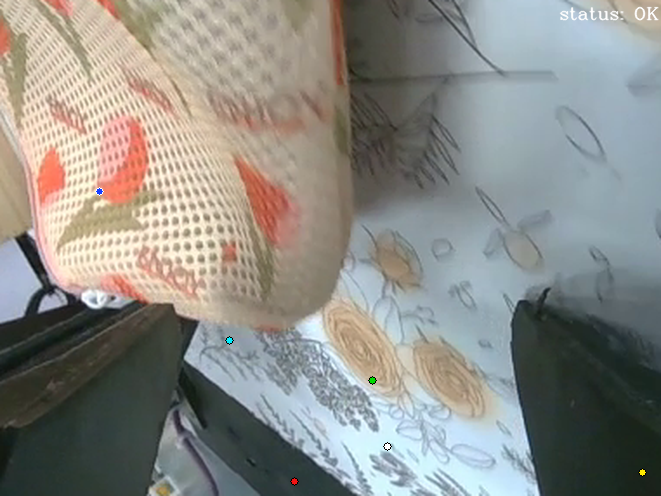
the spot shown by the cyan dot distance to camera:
13.7 in
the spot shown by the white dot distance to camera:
10.1 in
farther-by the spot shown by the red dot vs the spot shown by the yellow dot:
12.3 in
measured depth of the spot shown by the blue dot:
7.0 in
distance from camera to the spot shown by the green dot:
9.3 in
